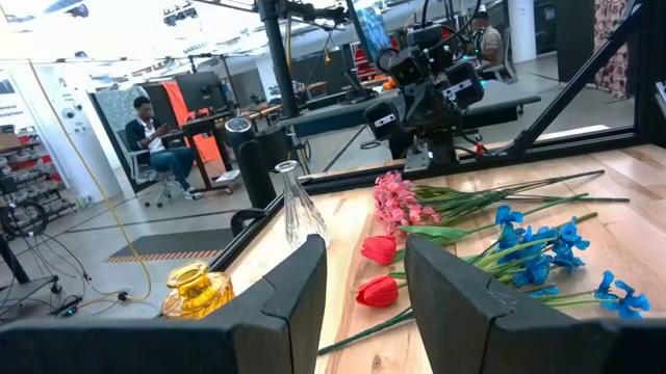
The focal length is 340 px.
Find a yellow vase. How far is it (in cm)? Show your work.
Location: (202, 292)
Endpoints: (173, 289), (232, 289)
Span in the image = 232 - 173 = 59 px
Physical span ~ 5.8 cm
Depth = focal length * physical span / span in the image = 340 * 5.8 / 59 = 33.4 cm
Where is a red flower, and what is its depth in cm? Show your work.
Location: (378, 249)
Endpoints: (361, 250), (395, 250)
Span in the image = 395 - 361 = 34 px
Physical span ~ 4.5 cm
Depth = focal length * physical span / span in the image = 340 * 4.5 / 34 = 45.0 cm
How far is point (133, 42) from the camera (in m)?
4.895
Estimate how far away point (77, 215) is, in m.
4.699
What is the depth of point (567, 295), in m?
0.304
